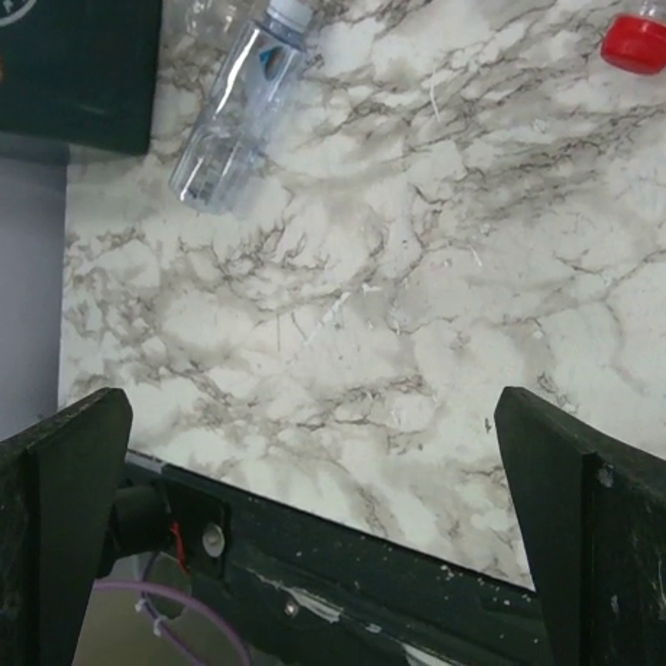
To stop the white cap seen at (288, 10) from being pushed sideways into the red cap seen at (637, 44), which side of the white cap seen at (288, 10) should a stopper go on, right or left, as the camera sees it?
right
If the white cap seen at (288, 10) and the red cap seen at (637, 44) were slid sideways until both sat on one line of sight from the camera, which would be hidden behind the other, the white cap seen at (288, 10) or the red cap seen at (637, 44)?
the white cap
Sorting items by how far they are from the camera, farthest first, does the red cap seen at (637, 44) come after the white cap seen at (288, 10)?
yes
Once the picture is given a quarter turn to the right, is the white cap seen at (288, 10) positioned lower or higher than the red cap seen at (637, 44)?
higher
